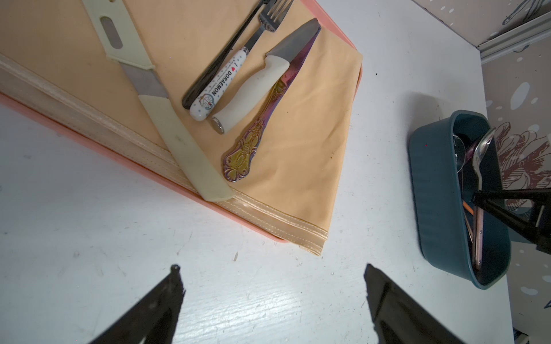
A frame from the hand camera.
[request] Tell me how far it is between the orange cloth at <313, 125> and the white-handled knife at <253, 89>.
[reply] Around 0.083 meters, point to point.
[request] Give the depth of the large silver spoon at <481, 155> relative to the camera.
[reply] It's 0.323 meters away.
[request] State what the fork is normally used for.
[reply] Picking up and eating food
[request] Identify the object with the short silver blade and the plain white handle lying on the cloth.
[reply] It is a small kitchen knife.
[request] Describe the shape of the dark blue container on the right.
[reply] It is an open-topped, roughly rectangular container with rounded corners.
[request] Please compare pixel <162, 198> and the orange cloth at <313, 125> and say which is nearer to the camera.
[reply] Should be pixel <162, 198>.
